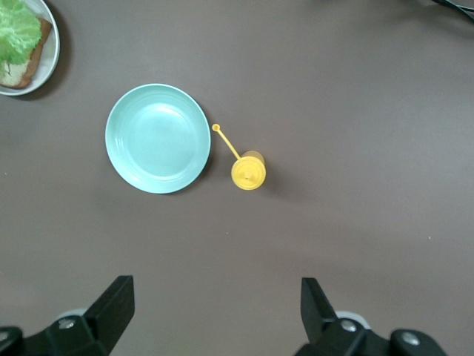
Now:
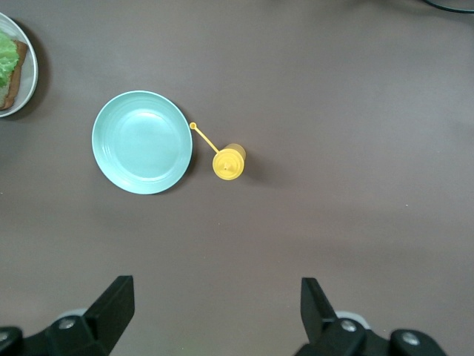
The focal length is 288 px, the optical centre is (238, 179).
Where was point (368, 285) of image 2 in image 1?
[378, 317]
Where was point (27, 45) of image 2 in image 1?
[51, 24]
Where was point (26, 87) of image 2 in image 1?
[45, 68]
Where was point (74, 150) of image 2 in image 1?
[86, 139]
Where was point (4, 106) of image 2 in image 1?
[19, 84]
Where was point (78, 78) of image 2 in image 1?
[100, 64]
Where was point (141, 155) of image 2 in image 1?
[154, 151]
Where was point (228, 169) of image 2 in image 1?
[249, 179]
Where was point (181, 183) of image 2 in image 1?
[193, 186]
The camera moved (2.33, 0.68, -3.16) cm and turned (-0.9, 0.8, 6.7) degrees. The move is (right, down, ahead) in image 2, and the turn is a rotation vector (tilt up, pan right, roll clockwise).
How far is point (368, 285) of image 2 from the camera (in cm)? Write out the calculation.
In image 1: (378, 317)
Lens distortion: small
With the camera's turn undone = (378, 317) rotated by (0.9, -0.8, -6.7) degrees = (387, 294)
Parallax in x = 387 - 368 = 19 px
Pixels from centre = 387 - 238 = 149 px
Depth = (focal length * move right - pixels from centre * move ahead) / parallax = (288 * 2.33 - 149 * (-3.16)) / 19 = (671.04 - (-470.84)) / 19 = 1141.88 / 19 = 60.1 cm
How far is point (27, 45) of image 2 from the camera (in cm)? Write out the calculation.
In image 1: (51, 24)
Lens distortion: small
With the camera's turn undone = (51, 24) rotated by (0.9, -0.8, -6.7) degrees = (26, 40)
Parallax in y = 40 - 45 = -5 px, too small to triangulate
Depth by eye ~ 54.1 cm
